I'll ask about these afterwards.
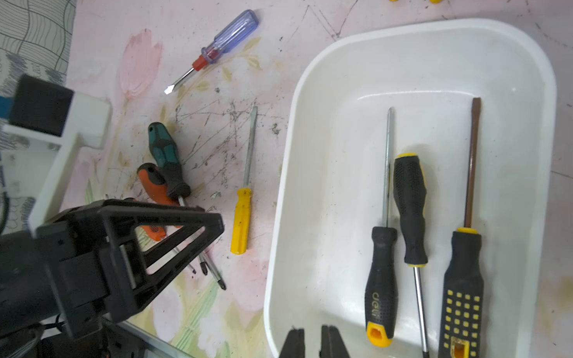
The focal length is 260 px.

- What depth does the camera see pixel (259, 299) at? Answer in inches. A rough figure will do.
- Roughly 11 inches
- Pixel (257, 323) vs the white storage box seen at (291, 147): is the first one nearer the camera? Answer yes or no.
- No
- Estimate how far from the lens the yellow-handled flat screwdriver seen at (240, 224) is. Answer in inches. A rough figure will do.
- Roughly 11 inches
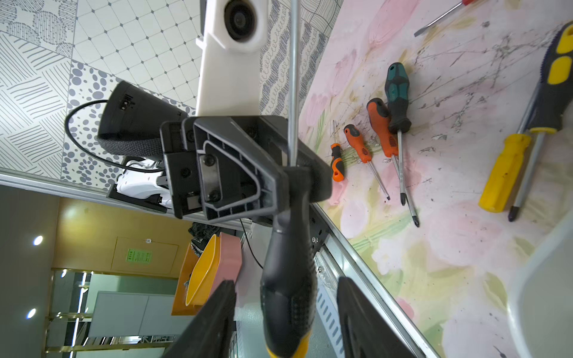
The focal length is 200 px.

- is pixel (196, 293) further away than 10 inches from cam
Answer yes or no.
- Yes
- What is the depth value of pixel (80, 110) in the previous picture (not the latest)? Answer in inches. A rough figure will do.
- Roughly 7 inches
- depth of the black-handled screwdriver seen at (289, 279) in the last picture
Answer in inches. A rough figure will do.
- Roughly 4 inches
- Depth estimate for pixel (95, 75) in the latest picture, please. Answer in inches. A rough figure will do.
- Roughly 21 inches
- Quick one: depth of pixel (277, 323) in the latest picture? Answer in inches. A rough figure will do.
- Roughly 4 inches
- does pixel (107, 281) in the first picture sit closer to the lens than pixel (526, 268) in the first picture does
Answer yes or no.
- No
